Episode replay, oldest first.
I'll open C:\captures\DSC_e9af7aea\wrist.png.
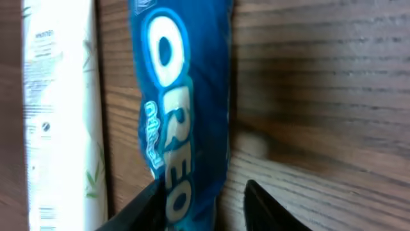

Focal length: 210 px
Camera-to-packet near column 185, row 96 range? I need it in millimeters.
86 millimeters
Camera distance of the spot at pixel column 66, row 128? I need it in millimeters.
135 millimeters
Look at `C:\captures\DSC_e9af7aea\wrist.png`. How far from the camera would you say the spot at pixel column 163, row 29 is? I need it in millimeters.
85 millimeters
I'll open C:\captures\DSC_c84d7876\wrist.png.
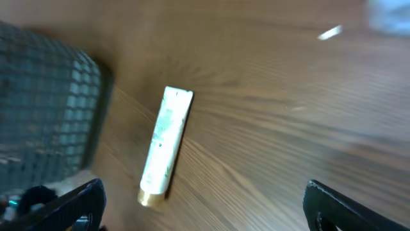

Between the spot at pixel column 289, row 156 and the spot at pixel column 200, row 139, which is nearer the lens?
The spot at pixel column 289, row 156
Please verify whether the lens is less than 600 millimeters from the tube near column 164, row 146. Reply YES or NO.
YES
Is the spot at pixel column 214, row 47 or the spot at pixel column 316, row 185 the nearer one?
The spot at pixel column 316, row 185
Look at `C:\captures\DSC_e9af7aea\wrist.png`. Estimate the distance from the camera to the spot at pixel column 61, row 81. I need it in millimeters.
135 millimeters
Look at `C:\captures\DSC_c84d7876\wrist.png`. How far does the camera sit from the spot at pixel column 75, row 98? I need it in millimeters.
506 millimeters
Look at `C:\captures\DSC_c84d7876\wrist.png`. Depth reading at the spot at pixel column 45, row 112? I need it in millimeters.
469 millimeters
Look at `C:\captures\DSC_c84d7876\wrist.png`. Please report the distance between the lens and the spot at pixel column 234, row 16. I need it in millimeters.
316 millimeters
